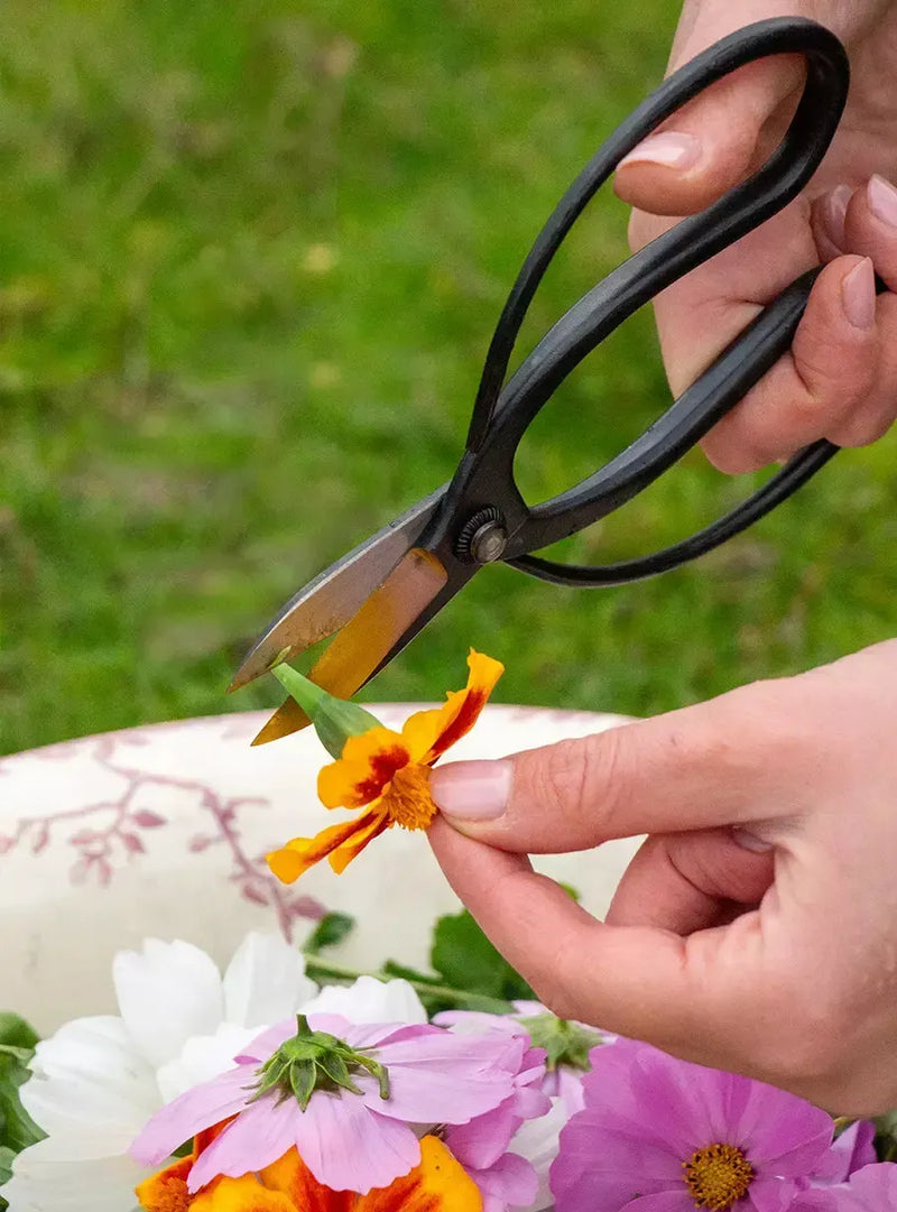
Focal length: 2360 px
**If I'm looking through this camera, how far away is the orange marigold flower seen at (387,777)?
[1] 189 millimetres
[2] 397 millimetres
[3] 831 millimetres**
2

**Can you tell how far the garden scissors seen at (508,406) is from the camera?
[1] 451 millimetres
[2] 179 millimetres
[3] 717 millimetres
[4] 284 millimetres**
1

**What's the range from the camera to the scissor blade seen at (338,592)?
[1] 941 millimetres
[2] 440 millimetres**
2

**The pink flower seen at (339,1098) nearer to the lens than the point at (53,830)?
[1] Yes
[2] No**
1

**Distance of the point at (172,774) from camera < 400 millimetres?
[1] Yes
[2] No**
2

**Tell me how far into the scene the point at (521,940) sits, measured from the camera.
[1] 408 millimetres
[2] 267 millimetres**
1

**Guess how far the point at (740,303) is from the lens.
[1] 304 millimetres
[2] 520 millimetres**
2

